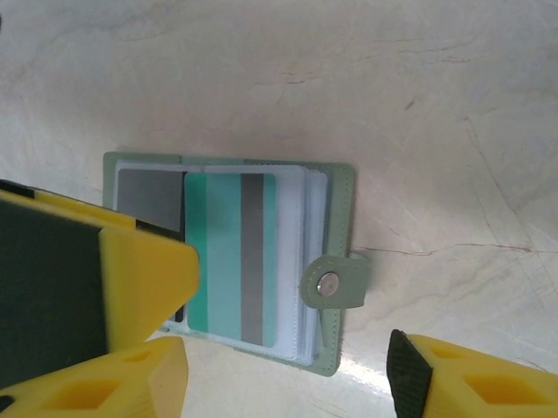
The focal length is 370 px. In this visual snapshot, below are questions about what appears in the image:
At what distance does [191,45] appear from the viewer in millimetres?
212

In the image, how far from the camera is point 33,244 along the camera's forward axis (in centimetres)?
8.5

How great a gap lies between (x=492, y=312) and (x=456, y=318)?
0.047ft

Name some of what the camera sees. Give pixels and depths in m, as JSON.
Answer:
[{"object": "dark grey card", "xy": [146, 194], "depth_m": 0.219}, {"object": "teal card", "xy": [232, 256], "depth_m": 0.192}]

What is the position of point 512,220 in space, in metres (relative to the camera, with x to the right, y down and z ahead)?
(0.094, 0.005, 0.147)

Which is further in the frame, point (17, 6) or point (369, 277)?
point (17, 6)

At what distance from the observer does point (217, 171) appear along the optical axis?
7.63 inches

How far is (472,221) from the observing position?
0.153m

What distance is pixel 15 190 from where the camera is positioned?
14.4 cm

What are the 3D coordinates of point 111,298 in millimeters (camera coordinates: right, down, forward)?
(-42, 22, 93)

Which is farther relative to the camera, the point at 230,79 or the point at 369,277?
the point at 230,79

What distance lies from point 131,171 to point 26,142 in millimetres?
119

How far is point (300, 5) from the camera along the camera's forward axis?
18.3cm

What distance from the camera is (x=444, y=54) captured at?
156 mm

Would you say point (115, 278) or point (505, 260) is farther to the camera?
point (505, 260)

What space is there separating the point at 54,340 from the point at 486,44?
0.587 ft

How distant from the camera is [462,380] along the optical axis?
0.066 meters

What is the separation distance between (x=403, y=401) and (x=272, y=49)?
0.167 m
